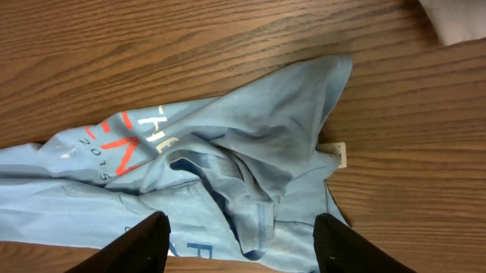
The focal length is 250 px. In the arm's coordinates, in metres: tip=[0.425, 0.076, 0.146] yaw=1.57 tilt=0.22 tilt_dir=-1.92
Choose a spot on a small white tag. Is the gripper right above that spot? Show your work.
Small white tag: at (335, 148)
Where the gripper would land: (273, 123)
Gap right in the image ~ 0.058 m
Gap up in the image ~ -0.025 m
Image right, in the arm's axes = (cos(yaw), sin(yaw)) = (cos(1.57), sin(1.57)) = (0.001, 1.000)
Image up, in the arm's axes = (-sin(yaw), cos(yaw)) = (-1.000, 0.001)
Move = gap right * image right + gap up * image up = 0.058 * (0.001, 1.000) + (-0.025) * (-1.000, 0.001) = (0.025, 0.058) m
New position = tip + move = (0.425, 0.076) + (0.025, 0.058) = (0.450, 0.134) m
Distance to move = sqrt(0.025**2 + 0.058**2) = 0.063 m
Lined up (within 0.02 m)? 0.063 >= 0.02, so no
